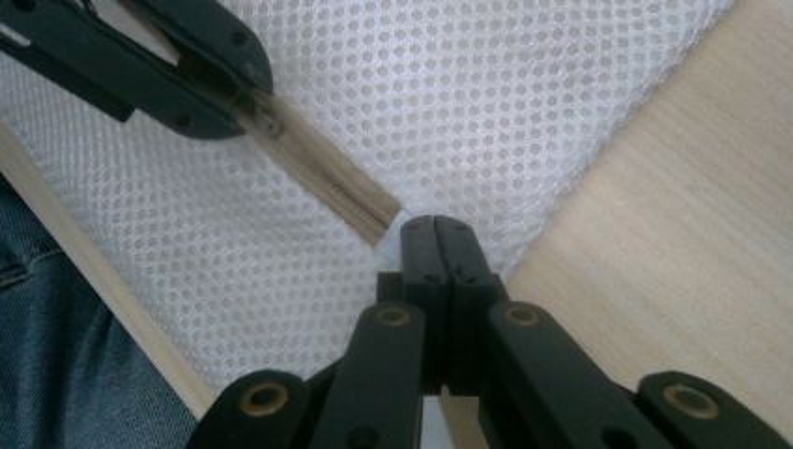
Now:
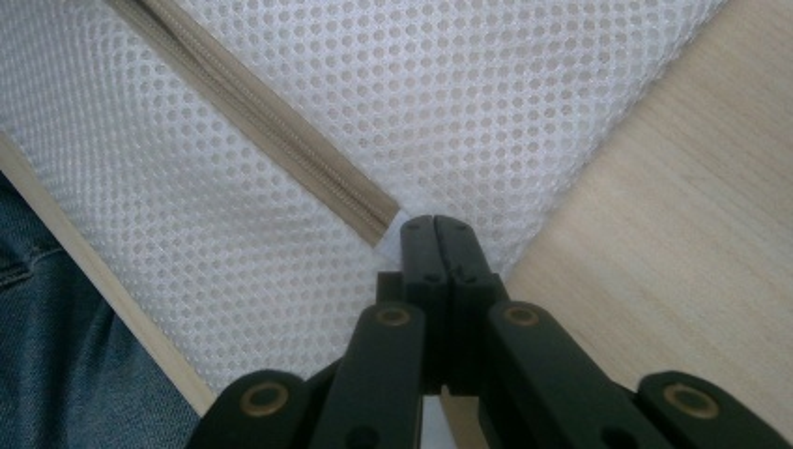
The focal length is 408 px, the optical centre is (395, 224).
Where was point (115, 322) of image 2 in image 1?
[113, 324]
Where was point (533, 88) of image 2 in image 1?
[536, 92]
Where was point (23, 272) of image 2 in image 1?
[21, 273]
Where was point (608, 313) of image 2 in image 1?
[610, 322]
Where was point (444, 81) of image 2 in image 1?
[447, 83]
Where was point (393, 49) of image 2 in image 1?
[398, 51]
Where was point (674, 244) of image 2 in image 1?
[676, 254]
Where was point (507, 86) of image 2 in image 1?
[510, 90]
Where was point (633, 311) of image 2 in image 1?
[634, 321]
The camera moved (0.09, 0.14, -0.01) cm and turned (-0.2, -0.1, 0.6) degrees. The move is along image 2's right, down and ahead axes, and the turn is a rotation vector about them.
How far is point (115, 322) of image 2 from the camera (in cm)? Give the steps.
Same point in image 1: (113, 324)
Lens distortion: small
Corrected for the turn = (113, 324) rotated by (0.2, 0.1, -0.6) degrees = (115, 325)
Shift in y = 325 - 322 = 3 px, too small to triangulate
Estimated depth ≈ 19.0 cm
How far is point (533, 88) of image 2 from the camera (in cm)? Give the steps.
Same point in image 1: (536, 92)
Lens distortion: small
Corrected for the turn = (536, 92) rotated by (0.2, 0.1, -0.6) degrees = (536, 89)
Shift in x = 536 - 533 = 3 px, too small to triangulate
Estimated depth ≈ 10.2 cm
